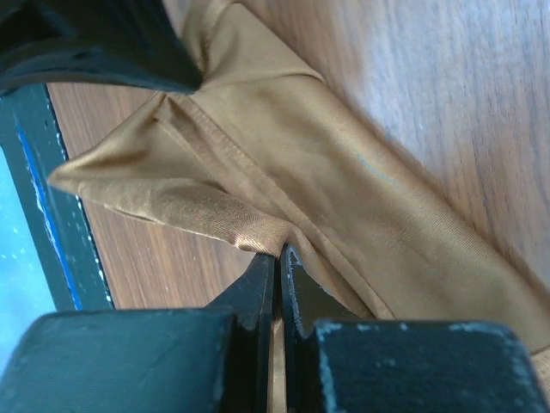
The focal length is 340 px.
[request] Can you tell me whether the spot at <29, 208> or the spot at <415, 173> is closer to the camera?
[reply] The spot at <415, 173>.
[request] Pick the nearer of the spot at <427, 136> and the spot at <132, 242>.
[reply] The spot at <427, 136>.
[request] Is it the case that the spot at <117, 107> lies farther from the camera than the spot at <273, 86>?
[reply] Yes.
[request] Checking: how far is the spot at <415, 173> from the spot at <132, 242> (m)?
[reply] Approximately 0.229 meters.
